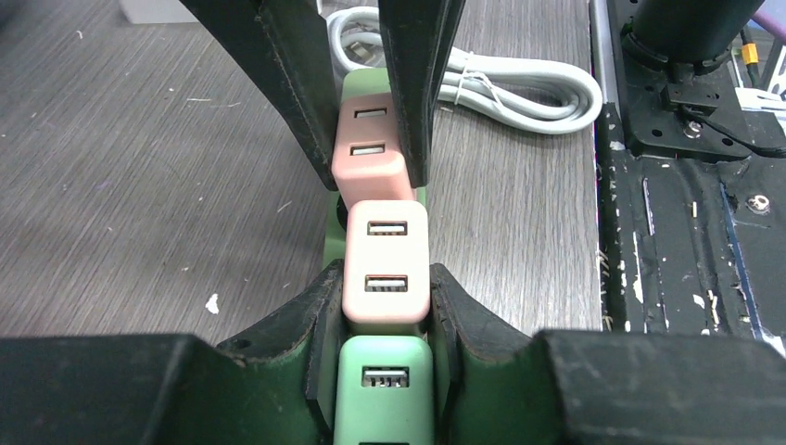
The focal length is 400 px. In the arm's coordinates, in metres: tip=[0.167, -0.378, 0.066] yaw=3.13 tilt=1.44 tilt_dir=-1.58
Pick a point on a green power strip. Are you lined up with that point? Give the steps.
Green power strip: pixel (367, 82)
Where the gripper would land, going straight down: (386, 273)
Gap right in the picture: about -0.008 m
Gap up in the picture: about 0.083 m
Picture right, in the arm's axes = (cos(yaw), sin(yaw)) = (cos(3.13), sin(3.13)) = (-1.000, 0.012)
Picture up, in the arm's axes = (-sin(yaw), cos(yaw)) = (-0.012, -1.000)
Move = gap right * picture right + gap up * picture up = -0.008 * (-1.000, 0.012) + 0.083 * (-0.012, -1.000) = (0.007, -0.083) m
Goal = tip + move = (0.167, -0.378) + (0.007, -0.083) = (0.174, -0.461) m
Length of the move = sqrt(0.007^2 + (-0.083)^2) = 0.083 m
Lined up (within 0.02 m)? 0.083 >= 0.02, so no
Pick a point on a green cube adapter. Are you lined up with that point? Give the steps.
Green cube adapter: pixel (386, 377)
Where the gripper would land, going straight down: (386, 273)
Gap right in the picture: about 0.001 m
Gap up in the picture: about -0.042 m
Picture right, in the arm's axes = (cos(yaw), sin(yaw)) = (cos(3.13), sin(3.13)) = (-1.000, 0.012)
Picture up, in the arm's axes = (-sin(yaw), cos(yaw)) = (-0.012, -1.000)
Move = gap right * picture right + gap up * picture up = 0.001 * (-1.000, 0.012) + (-0.042) * (-0.012, -1.000) = (0.000, 0.042) m
Goal = tip + move = (0.167, -0.378) + (0.000, 0.042) = (0.167, -0.336) m
Length of the move = sqrt(0.000^2 + 0.042^2) = 0.042 m
Lined up (within 0.02 m)? 0.042 >= 0.02, so no
